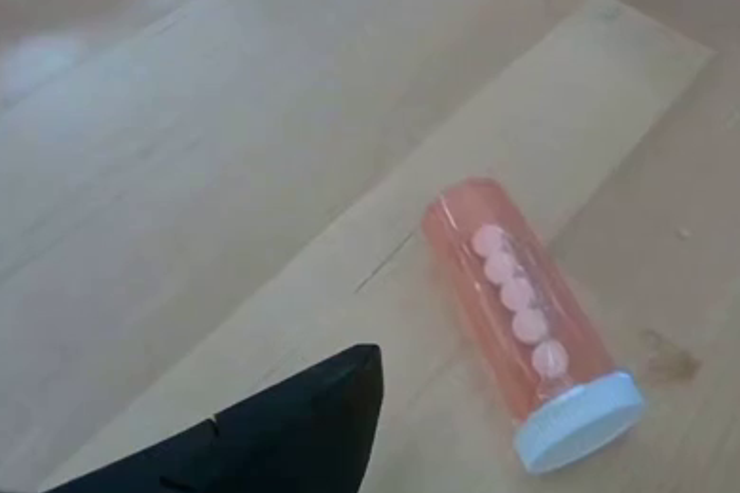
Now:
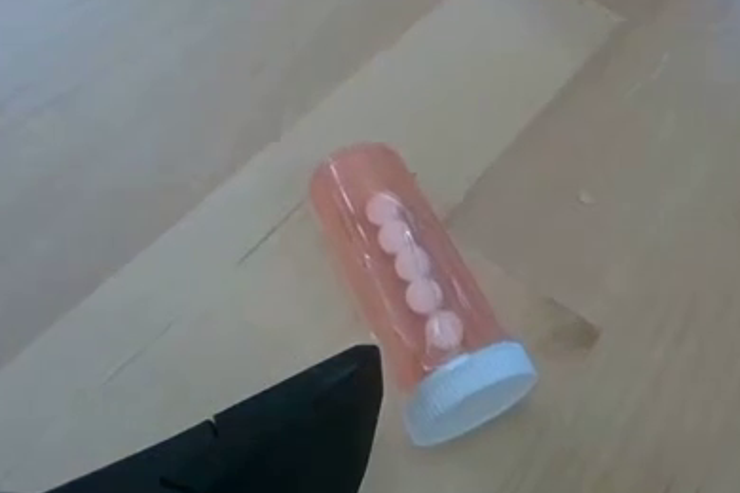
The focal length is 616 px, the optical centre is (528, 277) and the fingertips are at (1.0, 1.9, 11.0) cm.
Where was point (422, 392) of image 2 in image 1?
[536, 420]
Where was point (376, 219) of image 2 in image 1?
[482, 250]
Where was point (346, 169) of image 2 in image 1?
[455, 204]
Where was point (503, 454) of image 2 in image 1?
[610, 484]
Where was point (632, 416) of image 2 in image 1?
[737, 449]
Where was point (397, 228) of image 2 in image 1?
[503, 260]
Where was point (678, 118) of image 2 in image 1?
out of view
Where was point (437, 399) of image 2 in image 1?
[551, 427]
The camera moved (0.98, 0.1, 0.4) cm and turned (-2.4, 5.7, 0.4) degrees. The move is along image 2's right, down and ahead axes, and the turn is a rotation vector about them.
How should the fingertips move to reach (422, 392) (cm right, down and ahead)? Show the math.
Same point in image 1: (536, 420)
Lens distortion: small
Corrected for the turn = (536, 420) rotated by (2.4, -5.7, -0.4) degrees = (476, 394)
Parallax in x = 476 - 422 = 54 px
Pixels from centre = 476 - 528 = -52 px
Depth = (focal length * move right - pixels from centre * move ahead) / parallax = (616 * 0.98 - (-52) * 0.4) / 54 = (603.68 - (-20.8)) / 54 = 624.48 / 54 = 11.6 cm
Right of the camera = (x - centre x) * depth / focal length = (422 - 528) * 11.6 / 616 = -2.0 cm
Down from the camera = (y - centre y) * depth / focal length = (392 - 277) * 11.6 / 616 = 2.2 cm
From the fingertips = (right, down, depth) - fingertips = (-2.0, 2.2, 11.6) - (1.0, 1.9, 11.0) = (-3.0, 0.3, 0.6) cm
Between the fingers? maybe
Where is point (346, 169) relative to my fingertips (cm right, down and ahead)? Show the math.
Same point in image 1: (455, 204)
Lens distortion: small
Corrected for the turn = (455, 204) rotated by (2.4, -5.7, -0.4) degrees = (391, 177)
Parallax in x = 391 - 346 = 45 px
Pixels from centre = 391 - 528 = -137 px
Depth = (focal length * move right - pixels from centre * move ahead) / parallax = (616 * 0.98 - (-137) * 0.4) / 45 = (603.68 - (-54.8)) / 45 = 658.48 / 45 = 14.6 cm
Right of the camera = (x - centre x) * depth / focal length = (346 - 528) * 14.6 / 616 = -4.3 cm
Down from the camera = (y - centre y) * depth / focal length = (169 - 277) * 14.6 / 616 = -2.6 cm
From the fingertips = (right, down, depth) - fingertips = (-4.3, -2.6, 14.6) - (1.0, 1.9, 11.0) = (-5.3, -4.5, 3.6) cm
Between the fingers? no
